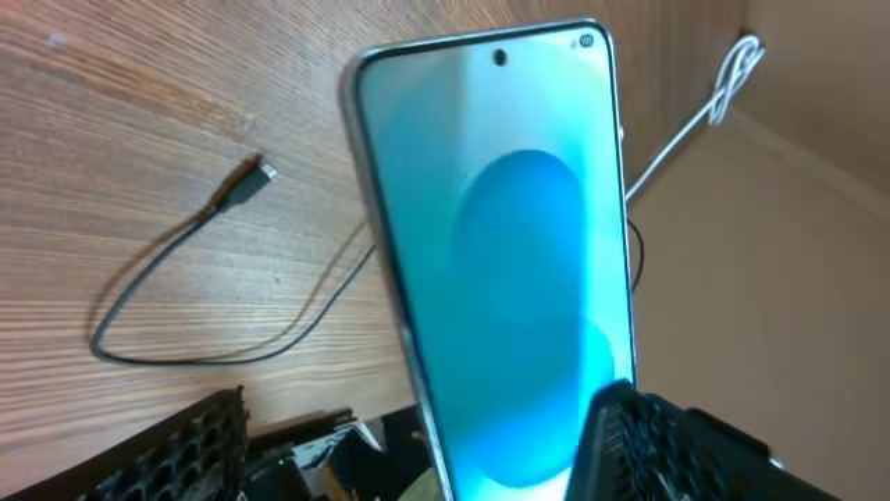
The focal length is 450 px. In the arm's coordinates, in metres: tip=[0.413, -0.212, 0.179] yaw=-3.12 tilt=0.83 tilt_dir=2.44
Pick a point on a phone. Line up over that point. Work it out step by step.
Phone: at (480, 110)
Spot straight below the gripper: (398, 357)
Offset right in the image ≈ 0.039 m
Offset up in the image ≈ 0.037 m
Image right, in the arm's axes = (cos(yaw), sin(yaw)) = (cos(-3.12), sin(-3.12)) = (-1.000, -0.022)
Image up, in the arm's axes = (-sin(yaw), cos(yaw)) = (0.022, -1.000)
Move = offset right * image right + offset up * image up = 0.039 * (-1.000, -0.022) + 0.037 * (0.022, -1.000) = (-0.038, -0.038) m
Goal = tip + move = (0.413, -0.212) + (-0.038, -0.038) = (0.375, -0.250) m
Length of the move = sqrt((-0.038)^2 + (-0.038)^2) = 0.054 m
Lined up before the move (within 0.02 m)? 0.054 >= 0.02, so no
